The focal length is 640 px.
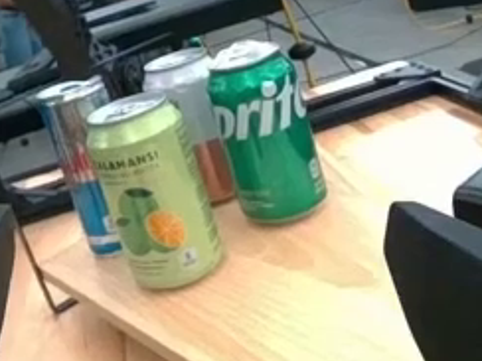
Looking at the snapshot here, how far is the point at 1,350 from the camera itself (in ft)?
1.583

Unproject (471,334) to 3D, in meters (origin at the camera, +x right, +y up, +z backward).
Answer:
(0.029, -0.020, -0.090)

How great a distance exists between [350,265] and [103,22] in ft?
2.998

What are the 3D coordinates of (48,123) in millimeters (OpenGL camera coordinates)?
(-147, 43, -470)

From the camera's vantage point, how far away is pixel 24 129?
1.108 m

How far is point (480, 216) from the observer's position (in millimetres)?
171

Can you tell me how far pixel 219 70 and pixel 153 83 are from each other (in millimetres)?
81

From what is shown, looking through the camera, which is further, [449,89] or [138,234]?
[449,89]

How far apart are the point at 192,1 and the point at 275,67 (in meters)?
0.741

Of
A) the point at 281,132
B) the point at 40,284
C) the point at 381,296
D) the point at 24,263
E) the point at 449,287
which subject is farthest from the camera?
the point at 24,263

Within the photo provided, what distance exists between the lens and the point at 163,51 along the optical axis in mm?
1112

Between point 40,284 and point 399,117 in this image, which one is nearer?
point 40,284

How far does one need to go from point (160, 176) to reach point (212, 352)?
4.23 inches

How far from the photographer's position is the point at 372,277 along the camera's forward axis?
399 mm

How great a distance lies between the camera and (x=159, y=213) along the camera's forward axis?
404 mm

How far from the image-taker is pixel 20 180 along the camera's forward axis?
865 mm

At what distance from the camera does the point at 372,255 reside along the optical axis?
0.422 metres

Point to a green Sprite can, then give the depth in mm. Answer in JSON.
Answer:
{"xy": [268, 132], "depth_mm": 452}
